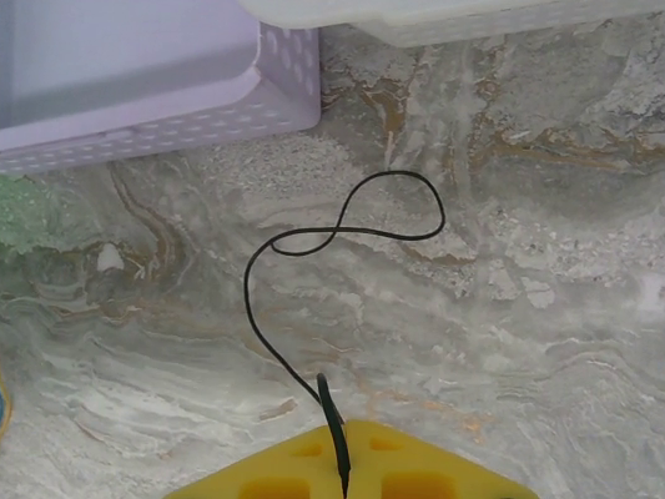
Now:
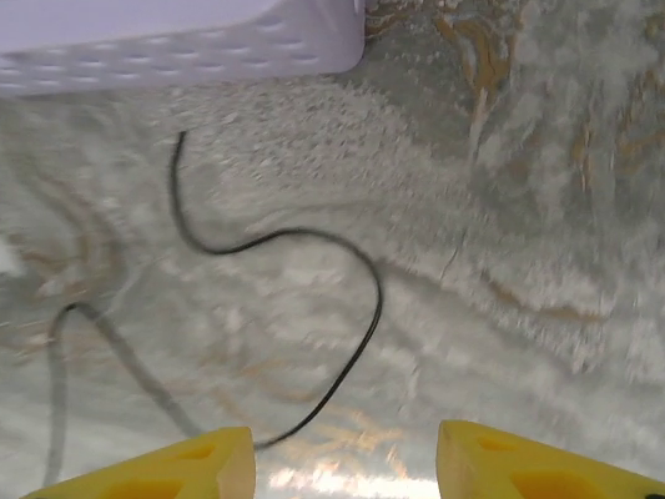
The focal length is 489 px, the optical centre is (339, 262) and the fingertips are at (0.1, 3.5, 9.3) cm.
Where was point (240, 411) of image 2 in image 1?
[255, 343]
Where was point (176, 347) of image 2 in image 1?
[216, 305]
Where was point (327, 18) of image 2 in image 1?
[287, 99]
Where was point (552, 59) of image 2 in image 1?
[428, 110]
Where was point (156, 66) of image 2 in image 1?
[204, 132]
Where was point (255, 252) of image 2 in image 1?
[263, 240]
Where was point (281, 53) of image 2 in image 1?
[269, 119]
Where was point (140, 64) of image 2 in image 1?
[195, 131]
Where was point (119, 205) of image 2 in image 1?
[182, 218]
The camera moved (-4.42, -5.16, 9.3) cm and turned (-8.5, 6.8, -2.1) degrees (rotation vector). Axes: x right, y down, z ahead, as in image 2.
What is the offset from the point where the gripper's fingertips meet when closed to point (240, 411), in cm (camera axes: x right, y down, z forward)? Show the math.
Match in image 1: (255, 343)
Lens distortion: small
With the camera's turn undone = (255, 343) rotated by (8.5, -6.8, 2.1) degrees = (194, 267)
Shift in y = 267 - 411 = -144 px
Pixels from centre = 267 - 262 = 5 px
Depth = (focal length · move down - pixels from centre · move ahead) / shift = (489 · (-5.16) - 5 · 9.3) / (-144) = (-2523.24 - 46.5) / (-144) = -2569.74 / (-144) = 17.8 cm
Right of the camera = (x - centre x) · depth / focal length = (240 - 339) · 17.8 / 489 = -3.6 cm
Down from the camera = (y - centre y) · depth / focal length = (411 - 262) · 17.8 / 489 = 5.4 cm
Offset = (right, down, depth) - fingertips = (-3.6, 5.4, 17.8) - (0.1, 3.5, 9.3) = (-3.7, 1.9, 8.5) cm
Is that point where the fingertips would close? no
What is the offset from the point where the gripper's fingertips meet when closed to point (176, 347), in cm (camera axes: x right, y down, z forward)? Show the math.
Match in image 1: (216, 305)
Lens distortion: small
With the camera's turn undone = (216, 305) rotated by (8.5, -6.8, 2.1) degrees = (152, 227)
Shift in y = 227 - 347 = -120 px
Pixels from centre = 227 - 262 = -35 px
Depth = (focal length · move down - pixels from centre · move ahead) / shift = (489 · (-5.16) - (-35) · 9.3) / (-120) = (-2523.24 - (-325.5)) / (-120) = -2197.74 / (-120) = 18.3 cm
Right of the camera = (x - centre x) · depth / focal length = (176 - 339) · 18.3 / 489 = -6.1 cm
Down from the camera = (y - centre y) · depth / focal length = (347 - 262) · 18.3 / 489 = 3.2 cm
Offset = (right, down, depth) - fingertips = (-6.1, 3.2, 18.3) - (0.1, 3.5, 9.3) = (-6.2, -0.3, 9.0) cm
Is that point where the fingertips would close? no
